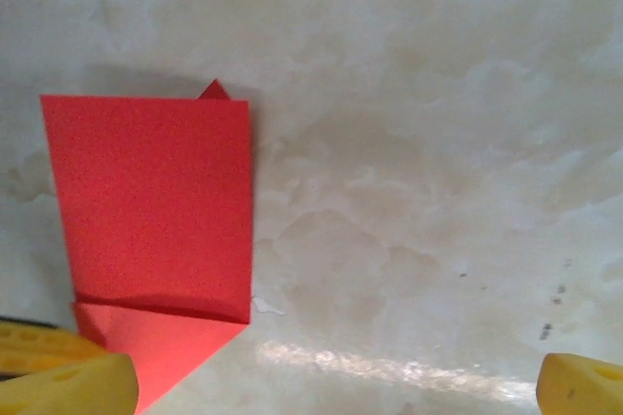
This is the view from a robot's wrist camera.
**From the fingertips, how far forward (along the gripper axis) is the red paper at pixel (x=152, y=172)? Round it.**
The red paper at pixel (x=152, y=172): 11 centimeters.

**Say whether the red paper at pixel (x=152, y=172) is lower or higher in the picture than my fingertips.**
The red paper at pixel (x=152, y=172) is higher in the picture.

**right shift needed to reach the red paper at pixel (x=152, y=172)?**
no

